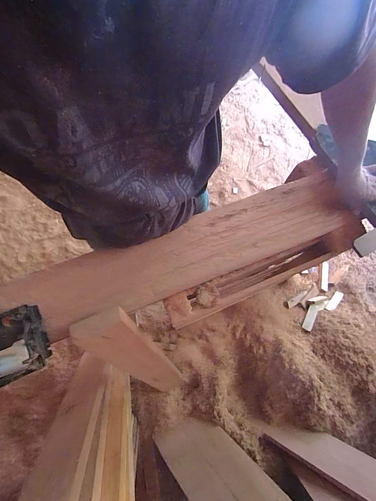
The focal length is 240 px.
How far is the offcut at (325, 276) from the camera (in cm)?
118.6
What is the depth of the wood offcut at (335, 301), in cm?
108.9
